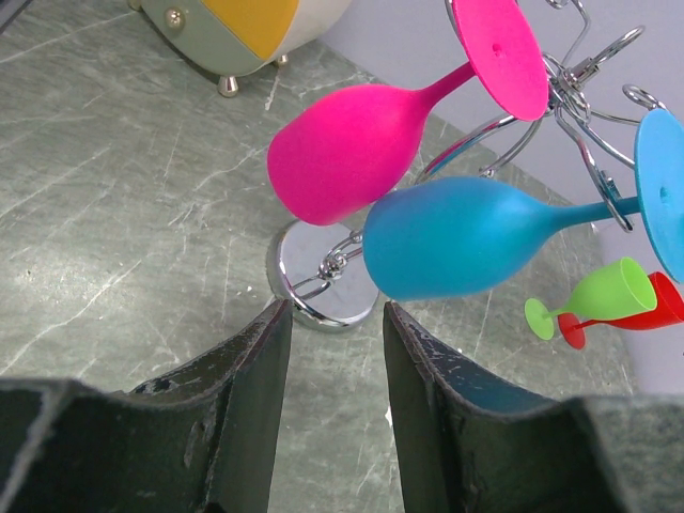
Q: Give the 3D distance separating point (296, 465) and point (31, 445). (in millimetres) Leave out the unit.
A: 404
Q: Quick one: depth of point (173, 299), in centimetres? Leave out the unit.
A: 39.9
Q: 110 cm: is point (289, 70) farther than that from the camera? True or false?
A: false
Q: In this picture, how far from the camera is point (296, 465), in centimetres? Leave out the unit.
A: 39.4
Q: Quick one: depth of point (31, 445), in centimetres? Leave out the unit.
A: 3.3
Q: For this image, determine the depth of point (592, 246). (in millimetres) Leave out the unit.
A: 961
